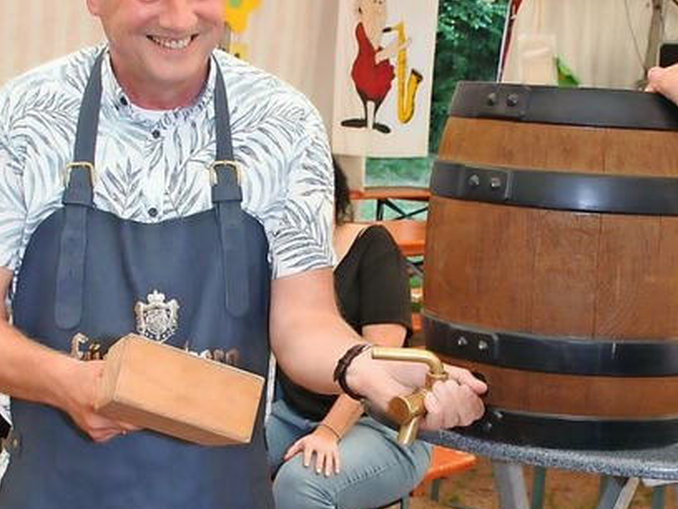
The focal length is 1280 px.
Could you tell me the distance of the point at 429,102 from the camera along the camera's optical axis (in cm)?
982

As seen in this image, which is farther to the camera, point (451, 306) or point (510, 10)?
point (510, 10)

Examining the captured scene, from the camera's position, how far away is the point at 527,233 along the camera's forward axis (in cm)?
170

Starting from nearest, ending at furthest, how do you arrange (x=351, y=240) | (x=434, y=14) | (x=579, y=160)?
(x=579, y=160)
(x=351, y=240)
(x=434, y=14)

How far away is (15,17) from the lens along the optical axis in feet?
25.2

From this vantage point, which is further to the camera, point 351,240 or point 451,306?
point 351,240

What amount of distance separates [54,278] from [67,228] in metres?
0.07

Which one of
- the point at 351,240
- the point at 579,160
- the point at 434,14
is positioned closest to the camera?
the point at 579,160

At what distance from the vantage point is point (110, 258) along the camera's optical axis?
1.82m

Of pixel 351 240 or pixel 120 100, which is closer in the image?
pixel 120 100

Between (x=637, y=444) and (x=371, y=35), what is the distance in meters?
7.69

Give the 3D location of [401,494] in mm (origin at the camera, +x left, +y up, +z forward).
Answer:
(-176, -678, 3647)

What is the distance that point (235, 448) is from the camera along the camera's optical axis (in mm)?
1906

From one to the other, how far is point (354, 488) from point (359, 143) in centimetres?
581

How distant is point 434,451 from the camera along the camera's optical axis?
3950 millimetres

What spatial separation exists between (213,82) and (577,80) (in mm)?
9328

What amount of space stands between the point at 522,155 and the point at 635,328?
0.27 meters

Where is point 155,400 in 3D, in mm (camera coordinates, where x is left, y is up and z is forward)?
(216, -171, 1521)

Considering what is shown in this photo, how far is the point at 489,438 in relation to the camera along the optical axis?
1779 mm

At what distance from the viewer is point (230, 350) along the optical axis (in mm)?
1877

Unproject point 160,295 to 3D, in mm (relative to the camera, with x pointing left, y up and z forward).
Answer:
(254, -58, 1830)

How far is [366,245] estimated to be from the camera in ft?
12.6

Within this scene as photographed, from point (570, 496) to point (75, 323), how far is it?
4.20 m
